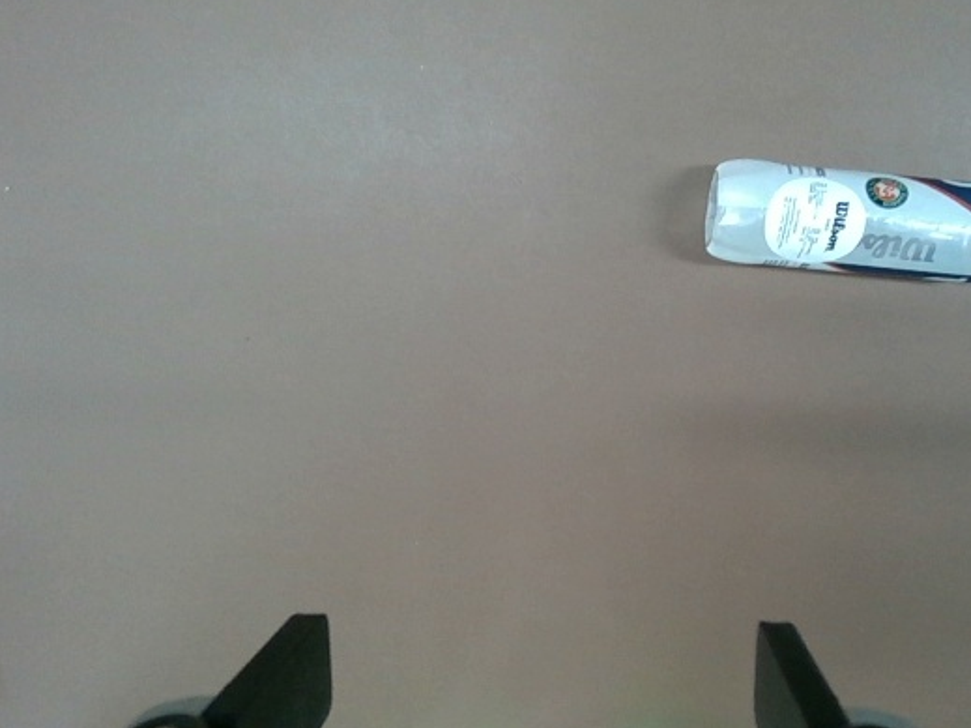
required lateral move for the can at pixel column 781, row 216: right
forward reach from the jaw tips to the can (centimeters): 35.8
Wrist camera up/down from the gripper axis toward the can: up
